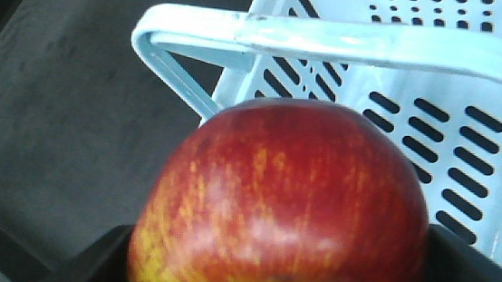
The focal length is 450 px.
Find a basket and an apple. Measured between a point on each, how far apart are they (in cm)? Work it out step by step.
Basket: at (440, 48), depth ≈ 14.4 cm
Apple: at (277, 247), depth ≈ 8.9 cm
Offset in the image plane ≈ 7.3 cm
Depth offset = 14.4 - 8.9 = 5.5 cm
Distance = sqrt(offset in the image plane^2 + depth offset^2) = sqrt(7.3^2 + 5.5^2) = 9.1 cm
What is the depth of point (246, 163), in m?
0.098
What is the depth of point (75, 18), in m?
0.640
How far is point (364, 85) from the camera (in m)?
0.398
